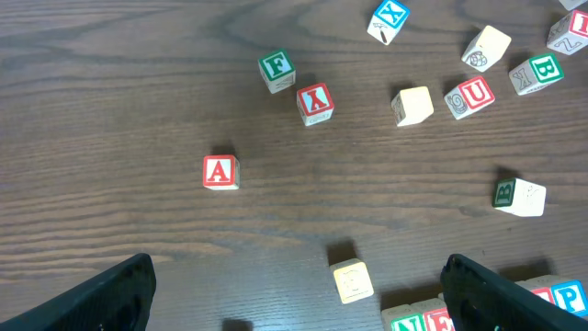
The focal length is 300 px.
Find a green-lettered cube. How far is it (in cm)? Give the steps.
Location: (277, 65)
Edge pixels: (269, 53), (286, 87)
Size in the image = sqrt((286 - 269)^2 + (87 - 53)^2) = 38 px
True size: about 4.0 cm
Depth = focal length * true size / size in the image = 300 * 4.0 / 38 = 31.6 cm
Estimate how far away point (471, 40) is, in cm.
35.4
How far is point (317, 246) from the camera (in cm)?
30.6
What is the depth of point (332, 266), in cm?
29.6
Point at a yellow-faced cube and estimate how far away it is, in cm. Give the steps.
Location: (350, 270)
Edge pixels: (346, 261), (358, 299)
Size in the image = sqrt((358 - 346)^2 + (299 - 261)^2) = 40 px
True size: about 3.4 cm
Depth = focal length * true size / size in the image = 300 * 3.4 / 40 = 25.5 cm
